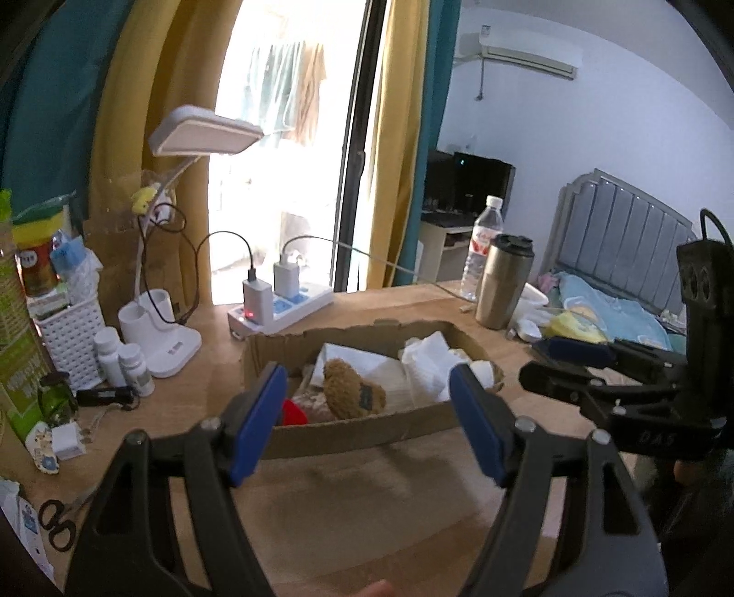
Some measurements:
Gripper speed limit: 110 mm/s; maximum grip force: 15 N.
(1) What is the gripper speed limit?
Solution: The gripper speed limit is 110 mm/s.
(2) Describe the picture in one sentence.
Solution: Gripper jaws with blue pads face a cardboard box of mixed items on a wooden desk, with a lamp, a power strip and bottles around it and a bed in the background.
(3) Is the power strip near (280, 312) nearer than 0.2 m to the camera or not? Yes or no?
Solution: No.
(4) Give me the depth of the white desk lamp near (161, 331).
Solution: 0.309 m.
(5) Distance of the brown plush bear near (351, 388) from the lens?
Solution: 0.237 m.
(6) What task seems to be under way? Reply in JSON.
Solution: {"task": "picking up or sorting items in a container on a desk"}
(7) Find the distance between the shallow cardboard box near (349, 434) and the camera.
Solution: 0.221 m.
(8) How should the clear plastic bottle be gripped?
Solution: Grip it gently around the body and keep it upright, as thin plastic can crush.
